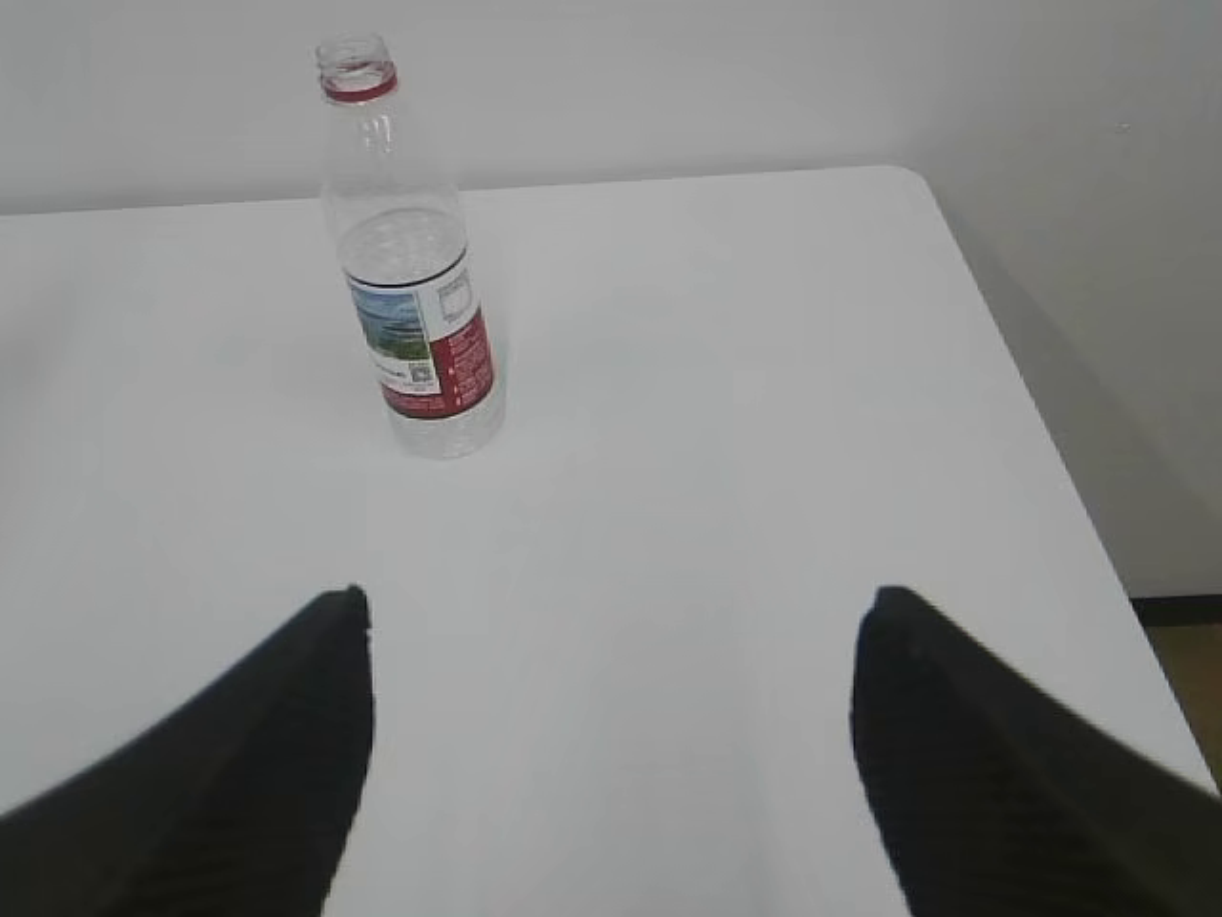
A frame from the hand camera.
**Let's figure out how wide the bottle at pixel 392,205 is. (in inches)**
about 2.3 in

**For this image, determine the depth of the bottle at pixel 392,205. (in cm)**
about 42.1 cm

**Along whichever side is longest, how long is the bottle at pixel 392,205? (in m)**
about 0.209 m

